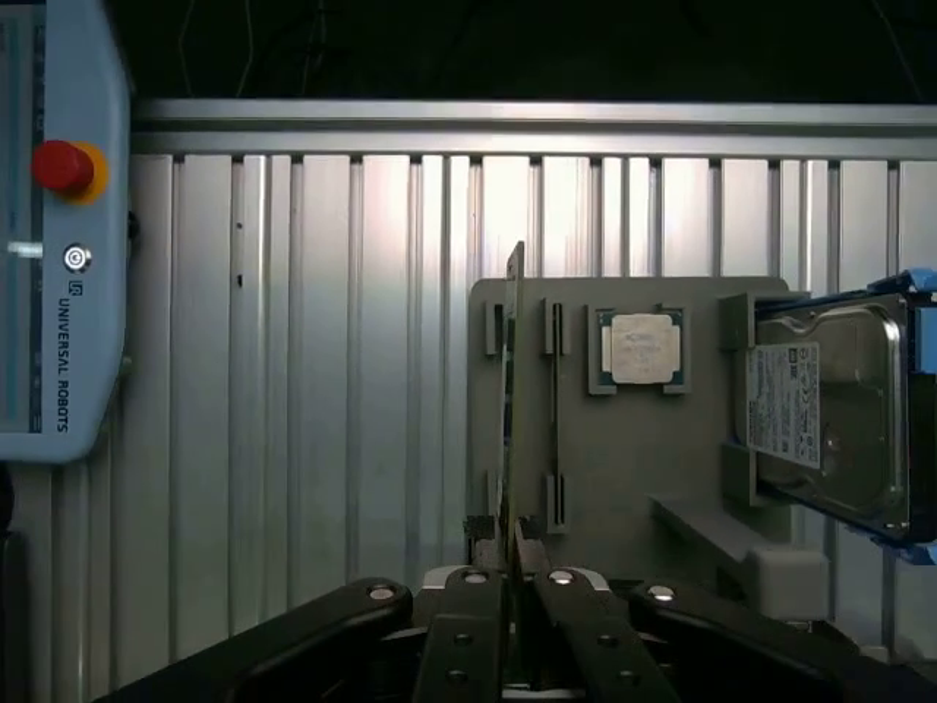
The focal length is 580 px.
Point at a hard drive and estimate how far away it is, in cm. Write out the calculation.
Location: (841, 366)
Edge pixels: (840, 295), (840, 520)
Size in pixels = 520 - 295 = 225 px
Real size ≈ 10.5 cm
Depth = focal length * real size / size in pixels = 580 * 10.5 / 225 = 27.1 cm
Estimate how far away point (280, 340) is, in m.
0.380
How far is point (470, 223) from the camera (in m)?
0.381
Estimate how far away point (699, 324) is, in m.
0.371
